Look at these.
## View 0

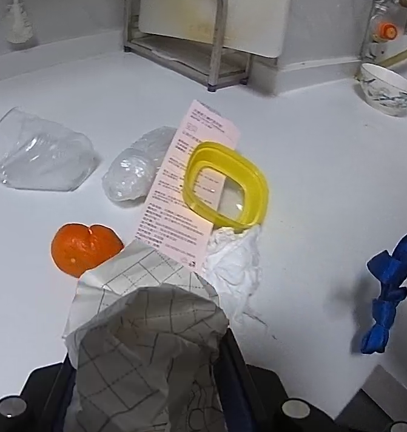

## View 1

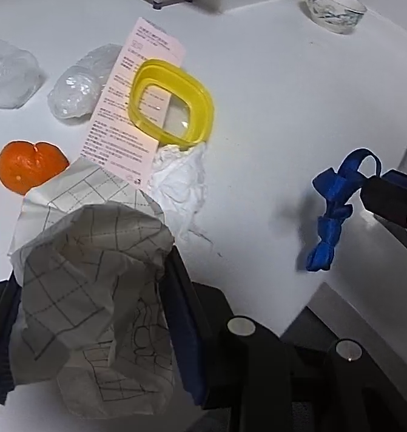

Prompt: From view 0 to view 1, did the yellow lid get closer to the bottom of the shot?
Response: no

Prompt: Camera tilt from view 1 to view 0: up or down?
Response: up

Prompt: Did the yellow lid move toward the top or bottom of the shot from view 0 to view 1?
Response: top

